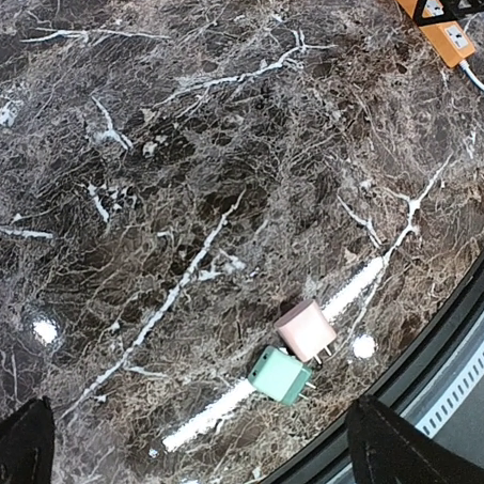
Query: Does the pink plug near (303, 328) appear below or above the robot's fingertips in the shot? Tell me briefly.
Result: The pink plug near (303, 328) appears above the robot's fingertips in the shot.
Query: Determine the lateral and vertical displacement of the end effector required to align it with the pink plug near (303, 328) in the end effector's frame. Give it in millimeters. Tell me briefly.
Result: Move 91 millimeters right and 117 millimeters down.
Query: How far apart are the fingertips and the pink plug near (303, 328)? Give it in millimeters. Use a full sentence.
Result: Distance from the claw tips to the pink plug near (303, 328) is estimated at 234 millimeters.
